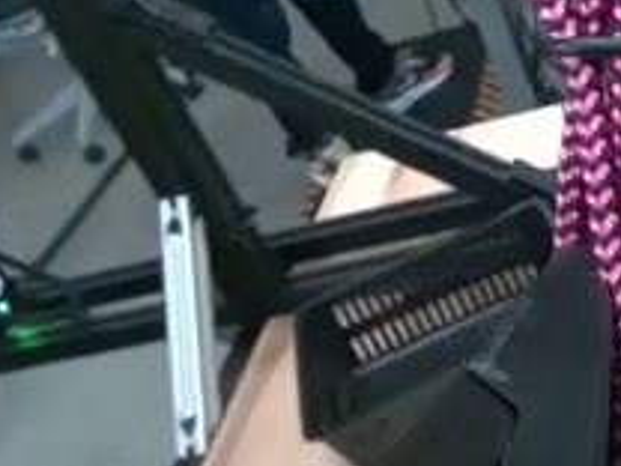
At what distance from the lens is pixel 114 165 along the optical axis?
347.0 centimetres

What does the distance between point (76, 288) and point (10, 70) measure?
3.955 meters

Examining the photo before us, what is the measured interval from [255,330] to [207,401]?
7.2 cm

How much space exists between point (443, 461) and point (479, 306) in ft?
1.694

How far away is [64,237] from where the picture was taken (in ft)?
10.443

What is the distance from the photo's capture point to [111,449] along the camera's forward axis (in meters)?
2.199

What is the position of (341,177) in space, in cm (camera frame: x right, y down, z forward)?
(2.7, -4.4, 79.1)

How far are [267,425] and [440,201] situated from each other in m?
0.179

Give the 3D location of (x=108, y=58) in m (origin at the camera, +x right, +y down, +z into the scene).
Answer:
(-0.109, -0.100, 0.585)

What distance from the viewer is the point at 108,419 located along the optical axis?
2.297 m

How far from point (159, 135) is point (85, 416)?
1839 mm

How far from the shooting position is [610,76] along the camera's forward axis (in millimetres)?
95

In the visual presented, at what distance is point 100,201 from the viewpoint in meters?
3.276

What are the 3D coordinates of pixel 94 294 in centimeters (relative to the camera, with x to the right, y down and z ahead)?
(-15.3, 4.3, 79.0)

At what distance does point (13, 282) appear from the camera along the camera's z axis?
0.809 m

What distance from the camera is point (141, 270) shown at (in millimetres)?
786

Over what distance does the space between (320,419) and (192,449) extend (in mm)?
136

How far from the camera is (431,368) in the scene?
499 mm
